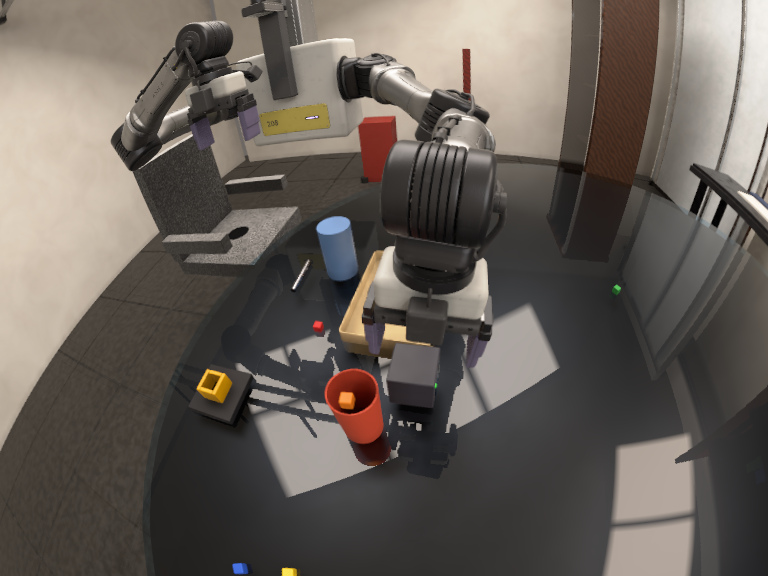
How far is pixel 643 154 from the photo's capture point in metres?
2.633

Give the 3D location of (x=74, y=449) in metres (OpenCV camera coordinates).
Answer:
(-1.667, 0.870, 0.991)

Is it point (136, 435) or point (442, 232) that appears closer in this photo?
point (442, 232)

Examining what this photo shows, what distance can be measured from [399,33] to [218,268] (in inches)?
112.59

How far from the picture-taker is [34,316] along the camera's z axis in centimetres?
132.4

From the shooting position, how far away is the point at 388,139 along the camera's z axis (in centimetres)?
247.1

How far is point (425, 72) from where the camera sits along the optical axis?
271.6 centimetres

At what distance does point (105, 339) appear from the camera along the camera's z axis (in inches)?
62.49

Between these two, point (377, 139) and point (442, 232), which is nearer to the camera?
point (442, 232)

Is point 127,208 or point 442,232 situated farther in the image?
point 127,208

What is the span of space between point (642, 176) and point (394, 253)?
4.133 metres

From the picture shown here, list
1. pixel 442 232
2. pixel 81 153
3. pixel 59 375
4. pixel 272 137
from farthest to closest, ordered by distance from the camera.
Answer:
pixel 81 153 > pixel 59 375 > pixel 272 137 > pixel 442 232

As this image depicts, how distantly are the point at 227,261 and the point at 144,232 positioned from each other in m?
2.102

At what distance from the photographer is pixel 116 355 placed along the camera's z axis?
1482 mm

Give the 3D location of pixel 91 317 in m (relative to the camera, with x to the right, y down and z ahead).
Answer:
(-2.283, 0.230, 1.768)

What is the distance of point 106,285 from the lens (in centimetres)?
203.3

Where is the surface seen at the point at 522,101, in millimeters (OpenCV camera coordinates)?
(1418, -1910, 2699)

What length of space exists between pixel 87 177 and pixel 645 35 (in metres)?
4.261

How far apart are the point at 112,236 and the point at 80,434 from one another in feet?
5.687

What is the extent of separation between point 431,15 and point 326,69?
269.9 cm

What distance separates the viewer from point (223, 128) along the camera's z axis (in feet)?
10.860

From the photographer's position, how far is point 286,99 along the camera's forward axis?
0.729 metres

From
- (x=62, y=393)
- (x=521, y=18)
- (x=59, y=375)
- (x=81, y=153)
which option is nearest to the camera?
(x=62, y=393)
